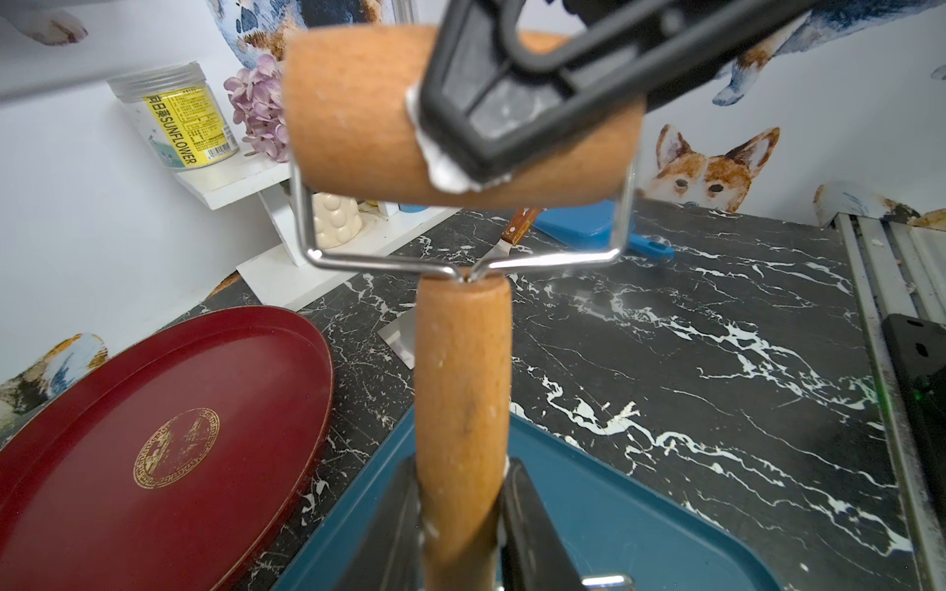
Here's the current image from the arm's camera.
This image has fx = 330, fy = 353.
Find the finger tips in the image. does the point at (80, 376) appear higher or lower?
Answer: Higher.
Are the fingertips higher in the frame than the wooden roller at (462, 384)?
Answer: No.
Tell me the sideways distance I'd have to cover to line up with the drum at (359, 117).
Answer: Left by 1.8 centimetres.
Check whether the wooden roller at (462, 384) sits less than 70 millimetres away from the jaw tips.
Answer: Yes.
